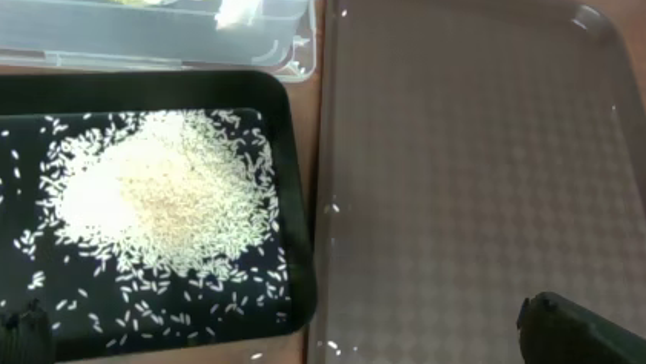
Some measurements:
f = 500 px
Give me the depth of pixel (487, 343). I need it in cm. No need to be exact. -> 37
What depth does the camera see pixel (49, 268) at? I need it in cm. No need to be exact. -> 31
Now determine: pixel (458, 108) or pixel (171, 40), which is farther from the camera? -> pixel (458, 108)
Measure the straight-line distance from pixel (487, 343) to pixel (171, 40). I need it in cm. No need to be exact. -> 32
the camera and pixel (189, 175) more than 10 centimetres apart? -> yes
Give me the depth of pixel (563, 261). I need it in cm. No need to be exact. -> 41
How far is pixel (321, 89) from me, looking through this camera? I need it in cm. No need to be exact. -> 41
how far between pixel (563, 261) and pixel (189, 175)
I need it in cm. No need to be exact. -> 29
